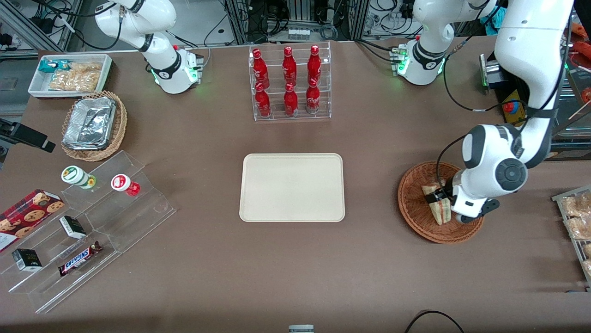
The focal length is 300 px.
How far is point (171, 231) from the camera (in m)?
1.082
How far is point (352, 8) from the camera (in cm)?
226.3
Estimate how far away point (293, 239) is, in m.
1.051
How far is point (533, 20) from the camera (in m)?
0.585
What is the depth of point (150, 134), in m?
1.238
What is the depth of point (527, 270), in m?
0.978
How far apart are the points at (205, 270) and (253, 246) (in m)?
0.174
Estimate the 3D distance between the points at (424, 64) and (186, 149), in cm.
99.1
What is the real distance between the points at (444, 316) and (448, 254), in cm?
19.0
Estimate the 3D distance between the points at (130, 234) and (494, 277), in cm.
123.3
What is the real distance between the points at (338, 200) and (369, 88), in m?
0.507
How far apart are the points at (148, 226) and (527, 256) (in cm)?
128.6
